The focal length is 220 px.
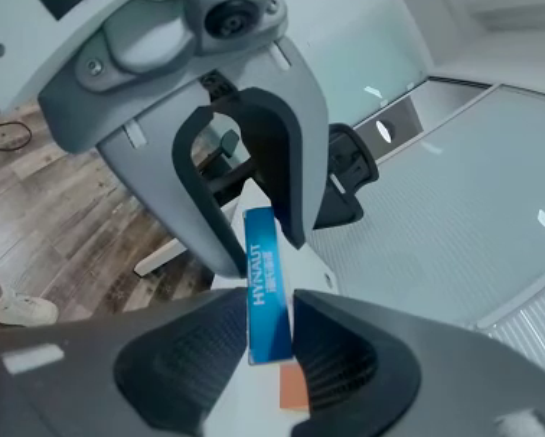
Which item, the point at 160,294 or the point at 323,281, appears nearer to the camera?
the point at 323,281

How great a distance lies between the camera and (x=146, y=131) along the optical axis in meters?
0.083

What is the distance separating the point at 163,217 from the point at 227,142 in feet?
3.367

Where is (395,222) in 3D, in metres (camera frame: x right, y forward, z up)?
(0.600, 0.988, -0.033)

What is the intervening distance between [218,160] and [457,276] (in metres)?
1.154

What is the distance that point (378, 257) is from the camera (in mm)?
941

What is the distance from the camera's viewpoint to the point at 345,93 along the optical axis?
71.92 inches

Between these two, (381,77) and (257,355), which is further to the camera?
(381,77)

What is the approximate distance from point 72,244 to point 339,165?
1150 millimetres

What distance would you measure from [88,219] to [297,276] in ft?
3.204

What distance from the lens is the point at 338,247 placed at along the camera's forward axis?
3.691 feet

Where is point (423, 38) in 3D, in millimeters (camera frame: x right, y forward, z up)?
(1527, 1455, 1727)

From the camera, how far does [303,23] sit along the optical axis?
1454 millimetres

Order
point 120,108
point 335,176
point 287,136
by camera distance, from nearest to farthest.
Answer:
point 120,108 → point 287,136 → point 335,176

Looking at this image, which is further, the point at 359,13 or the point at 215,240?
the point at 359,13

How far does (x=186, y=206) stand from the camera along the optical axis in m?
0.101

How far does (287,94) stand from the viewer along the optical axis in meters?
0.097

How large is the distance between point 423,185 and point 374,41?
156.8 cm

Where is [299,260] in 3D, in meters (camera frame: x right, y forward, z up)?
(0.091, 0.745, -0.144)

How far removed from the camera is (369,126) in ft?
6.635

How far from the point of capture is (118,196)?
1.046 metres

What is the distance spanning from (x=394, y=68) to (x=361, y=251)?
1899mm

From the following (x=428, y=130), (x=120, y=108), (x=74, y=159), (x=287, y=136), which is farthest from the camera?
(x=428, y=130)
